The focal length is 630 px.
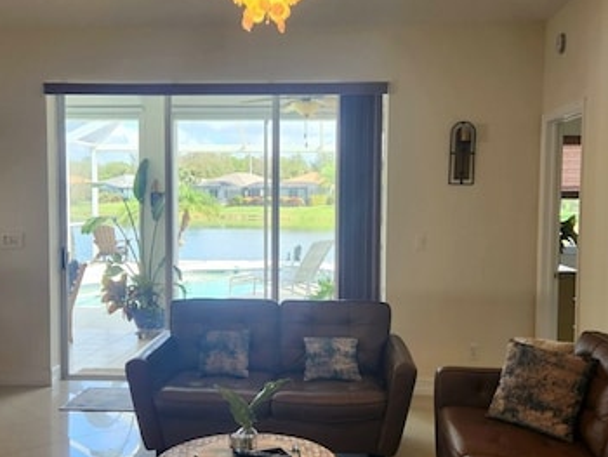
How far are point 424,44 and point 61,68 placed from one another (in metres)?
2.77

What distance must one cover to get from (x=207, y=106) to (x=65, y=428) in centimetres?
269

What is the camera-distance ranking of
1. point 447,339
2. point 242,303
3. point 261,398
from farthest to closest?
point 447,339 → point 242,303 → point 261,398

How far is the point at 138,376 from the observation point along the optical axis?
3.41 m

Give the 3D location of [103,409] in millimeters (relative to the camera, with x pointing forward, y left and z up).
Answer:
(4458, 1428, -1287)

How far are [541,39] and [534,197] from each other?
1.16 m

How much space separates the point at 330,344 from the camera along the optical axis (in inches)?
150

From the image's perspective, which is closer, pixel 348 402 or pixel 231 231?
pixel 348 402

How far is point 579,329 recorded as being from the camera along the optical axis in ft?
13.3

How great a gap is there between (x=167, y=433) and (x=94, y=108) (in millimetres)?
2967

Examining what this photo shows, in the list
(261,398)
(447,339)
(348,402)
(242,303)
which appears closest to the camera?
(261,398)

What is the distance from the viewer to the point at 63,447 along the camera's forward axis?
3762 millimetres

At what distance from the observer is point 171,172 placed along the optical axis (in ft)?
17.4

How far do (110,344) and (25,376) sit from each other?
807mm

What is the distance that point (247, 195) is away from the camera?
5.25 metres

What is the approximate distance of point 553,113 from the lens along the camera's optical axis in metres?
4.50

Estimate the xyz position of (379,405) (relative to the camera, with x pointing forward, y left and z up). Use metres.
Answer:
(3.39, -0.40, -0.95)

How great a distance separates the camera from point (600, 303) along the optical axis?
3.74m

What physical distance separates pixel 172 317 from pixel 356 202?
6.26ft

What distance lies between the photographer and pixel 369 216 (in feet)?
16.9

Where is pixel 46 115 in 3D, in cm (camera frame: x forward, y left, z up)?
(489, 200, 87)

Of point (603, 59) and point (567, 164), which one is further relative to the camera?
point (567, 164)

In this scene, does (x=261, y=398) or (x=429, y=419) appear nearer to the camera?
(x=261, y=398)
